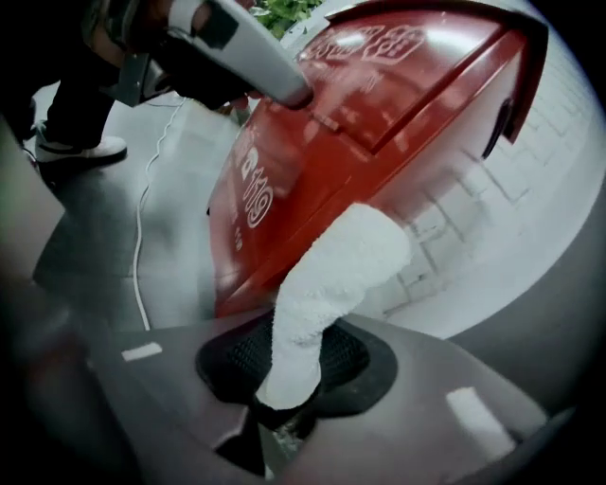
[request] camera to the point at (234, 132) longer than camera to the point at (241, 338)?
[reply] yes
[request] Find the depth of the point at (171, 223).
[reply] 34.1 centimetres, roughly.
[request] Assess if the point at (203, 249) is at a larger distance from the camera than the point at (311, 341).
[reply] yes
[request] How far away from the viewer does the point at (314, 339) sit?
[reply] It's 8.0 centimetres away.
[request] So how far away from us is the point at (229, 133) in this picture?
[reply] 83.0 centimetres, roughly.
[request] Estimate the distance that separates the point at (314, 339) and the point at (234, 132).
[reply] Somewhere around 129.1 centimetres.
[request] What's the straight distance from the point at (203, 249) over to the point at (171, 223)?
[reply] About 13.3 centimetres.
